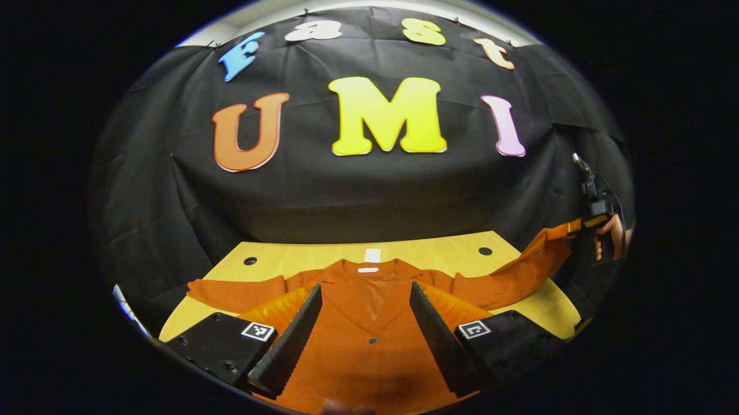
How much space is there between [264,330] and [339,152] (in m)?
0.53

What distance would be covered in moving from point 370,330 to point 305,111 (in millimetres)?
669

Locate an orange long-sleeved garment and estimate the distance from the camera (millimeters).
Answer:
[369, 329], 290 millimeters

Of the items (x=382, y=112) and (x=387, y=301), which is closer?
(x=387, y=301)

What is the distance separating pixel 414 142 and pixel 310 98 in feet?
1.18

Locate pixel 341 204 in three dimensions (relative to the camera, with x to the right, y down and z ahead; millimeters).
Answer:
(-84, -26, 582)

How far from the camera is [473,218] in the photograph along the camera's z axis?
61.5 cm

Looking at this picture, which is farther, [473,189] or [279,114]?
[473,189]

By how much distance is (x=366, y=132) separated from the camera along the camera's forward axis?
499 mm

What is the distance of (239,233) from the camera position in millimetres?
663

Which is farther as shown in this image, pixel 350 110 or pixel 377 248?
pixel 377 248

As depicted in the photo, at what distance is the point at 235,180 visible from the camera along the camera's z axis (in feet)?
1.74

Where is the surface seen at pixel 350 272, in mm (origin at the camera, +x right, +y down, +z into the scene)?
(-47, 187, 474)

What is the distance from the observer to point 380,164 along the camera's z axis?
532mm

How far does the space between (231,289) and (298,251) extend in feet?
0.97

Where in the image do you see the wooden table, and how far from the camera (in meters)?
[439, 248], 0.592 meters

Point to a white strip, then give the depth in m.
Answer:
(373,255), 0.583 m

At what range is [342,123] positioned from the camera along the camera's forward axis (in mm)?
487

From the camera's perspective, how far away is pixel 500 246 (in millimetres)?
548

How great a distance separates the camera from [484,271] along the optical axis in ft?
1.46
